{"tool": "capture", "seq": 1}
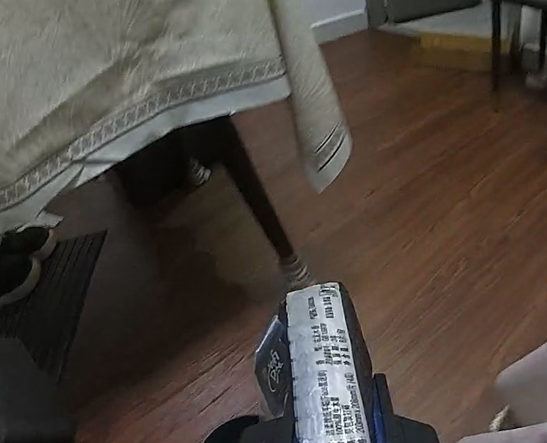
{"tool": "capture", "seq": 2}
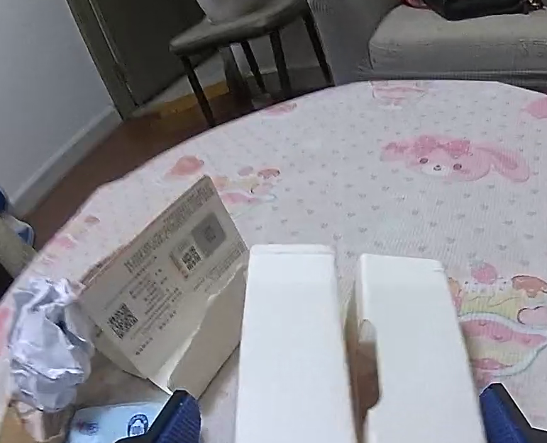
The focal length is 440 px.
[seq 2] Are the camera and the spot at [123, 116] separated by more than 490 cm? no
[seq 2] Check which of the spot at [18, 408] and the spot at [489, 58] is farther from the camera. It would be the spot at [489, 58].
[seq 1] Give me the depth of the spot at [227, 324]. Somewhere near 81.9 cm.
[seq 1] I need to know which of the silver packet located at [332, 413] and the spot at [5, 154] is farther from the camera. the spot at [5, 154]
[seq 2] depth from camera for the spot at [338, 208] Maybe 21.7 cm.
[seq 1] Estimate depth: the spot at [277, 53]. Somewhere near 46.3 cm.
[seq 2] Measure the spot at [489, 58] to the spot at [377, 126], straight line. Around 72.6 cm, point to point.
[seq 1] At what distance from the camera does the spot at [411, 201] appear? The camera is 97.5 cm from the spot at [411, 201].
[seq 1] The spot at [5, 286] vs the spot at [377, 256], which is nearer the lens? The spot at [377, 256] sits closer.
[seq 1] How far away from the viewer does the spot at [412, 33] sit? Somewhere near 197.0 cm.
